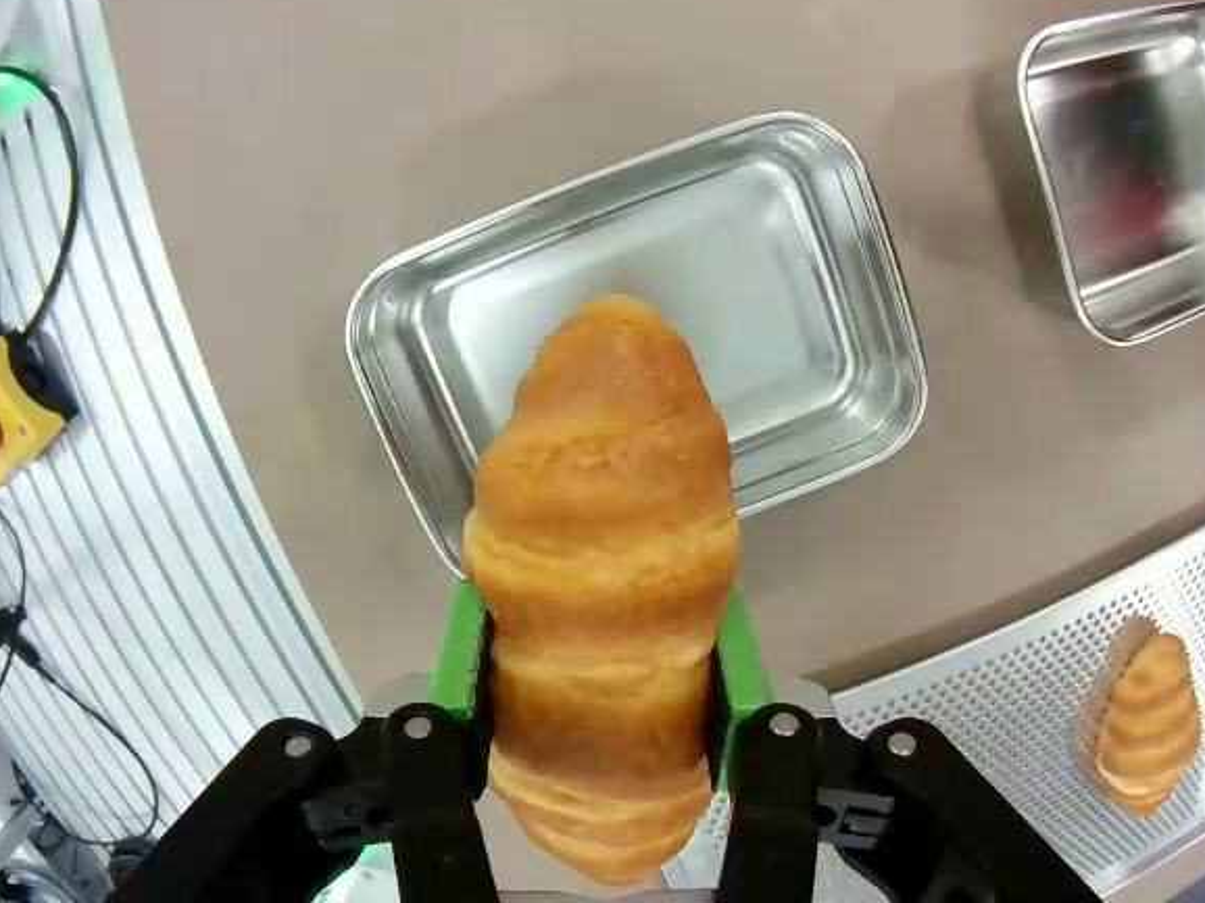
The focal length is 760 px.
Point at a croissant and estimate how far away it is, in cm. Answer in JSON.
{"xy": [599, 530], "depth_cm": 11.4}
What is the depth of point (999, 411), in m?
0.309
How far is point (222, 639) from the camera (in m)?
0.495
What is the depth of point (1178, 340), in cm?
30.0
